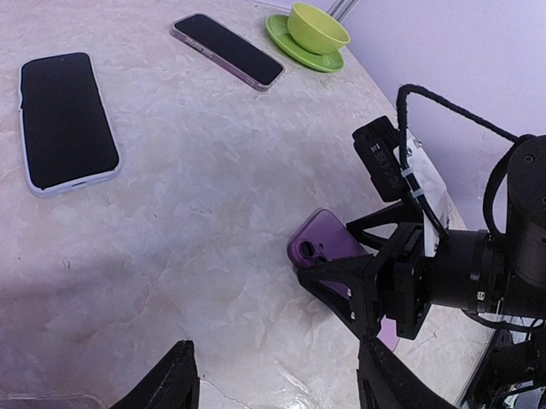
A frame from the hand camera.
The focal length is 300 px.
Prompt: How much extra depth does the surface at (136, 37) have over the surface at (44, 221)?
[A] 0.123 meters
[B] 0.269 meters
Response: A

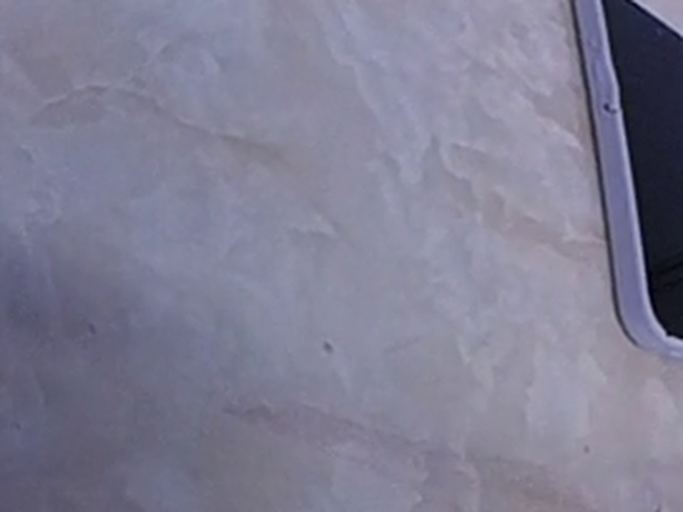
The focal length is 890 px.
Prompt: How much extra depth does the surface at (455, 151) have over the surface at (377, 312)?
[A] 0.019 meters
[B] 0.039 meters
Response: B

